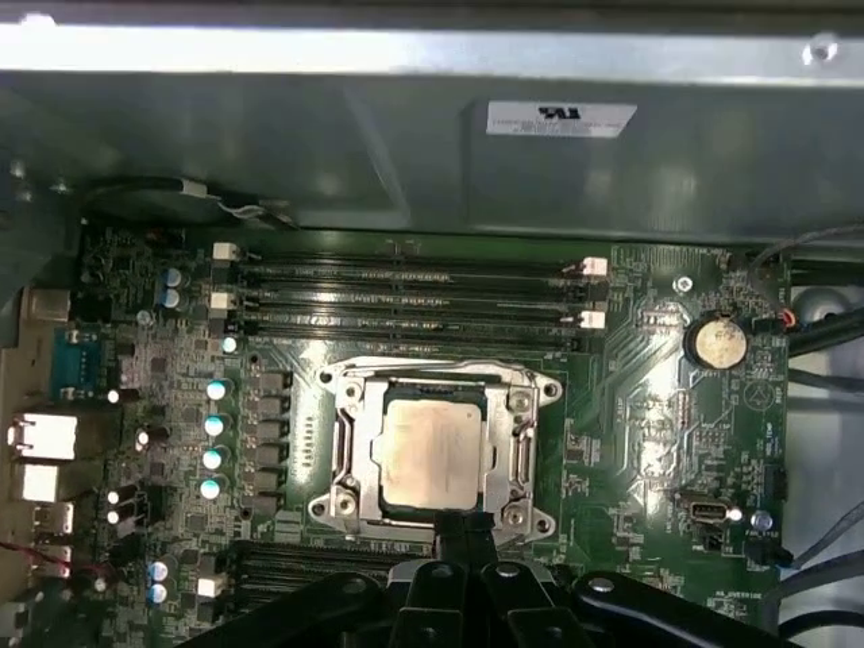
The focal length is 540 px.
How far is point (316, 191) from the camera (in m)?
0.186
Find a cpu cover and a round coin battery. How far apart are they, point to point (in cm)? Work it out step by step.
Cpu cover: pixel (520, 438), depth: about 21.6 cm
Round coin battery: pixel (716, 342), depth: about 21.2 cm
Offset in the image plane: about 8.7 cm
Depth offset = 21.6 - 21.2 = 0.4 cm
Straight-line distance = sqrt(offset in the image plane^2 + depth offset^2) = sqrt(8.7^2 + 0.4^2) = 8.7 cm
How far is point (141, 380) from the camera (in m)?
0.232
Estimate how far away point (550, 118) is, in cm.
11.5
